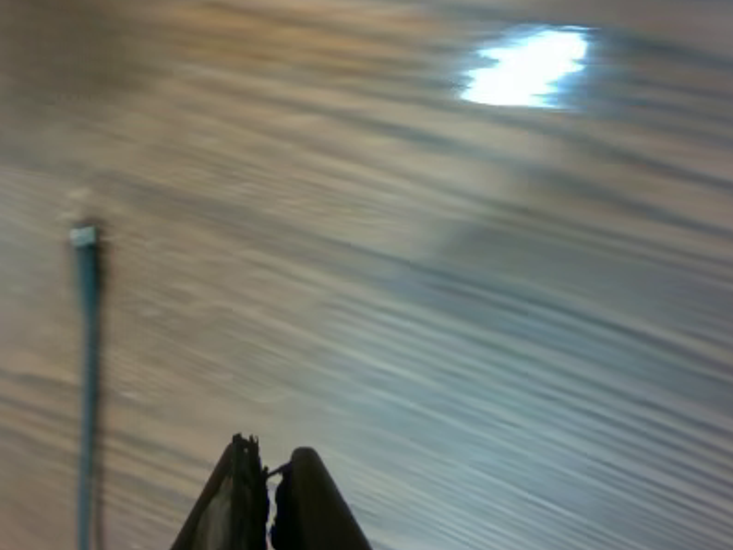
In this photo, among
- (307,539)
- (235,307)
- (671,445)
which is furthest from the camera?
(235,307)

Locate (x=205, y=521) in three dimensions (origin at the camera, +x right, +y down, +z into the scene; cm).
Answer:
(-1.9, 2.9, 6.8)

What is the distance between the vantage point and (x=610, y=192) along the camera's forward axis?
140mm

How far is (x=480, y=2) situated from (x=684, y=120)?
49 millimetres

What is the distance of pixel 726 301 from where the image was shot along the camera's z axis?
5.53 inches

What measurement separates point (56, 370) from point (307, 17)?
0.178 metres

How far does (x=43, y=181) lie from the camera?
200mm

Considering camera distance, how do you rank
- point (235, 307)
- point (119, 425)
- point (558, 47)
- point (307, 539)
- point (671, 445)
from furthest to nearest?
1. point (119, 425)
2. point (235, 307)
3. point (671, 445)
4. point (558, 47)
5. point (307, 539)

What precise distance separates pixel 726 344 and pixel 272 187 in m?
0.116

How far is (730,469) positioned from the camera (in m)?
0.153

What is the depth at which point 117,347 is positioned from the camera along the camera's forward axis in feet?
0.712

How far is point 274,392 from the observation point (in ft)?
0.643

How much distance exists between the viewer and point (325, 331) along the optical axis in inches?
7.09

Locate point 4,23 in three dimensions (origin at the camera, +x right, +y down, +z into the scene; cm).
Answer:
(-12.0, -8.4, 18.2)

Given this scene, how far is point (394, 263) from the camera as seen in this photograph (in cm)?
16.4

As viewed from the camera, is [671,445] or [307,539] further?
[671,445]

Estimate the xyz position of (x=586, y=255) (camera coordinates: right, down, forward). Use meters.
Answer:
(0.050, -0.005, 0.147)

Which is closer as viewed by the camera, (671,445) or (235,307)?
(671,445)

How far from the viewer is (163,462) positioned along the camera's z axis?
0.230 meters

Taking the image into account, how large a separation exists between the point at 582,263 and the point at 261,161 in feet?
0.287

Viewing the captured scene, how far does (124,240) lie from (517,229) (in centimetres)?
12.8

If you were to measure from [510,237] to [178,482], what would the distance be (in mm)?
163

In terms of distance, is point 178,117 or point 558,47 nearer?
point 558,47
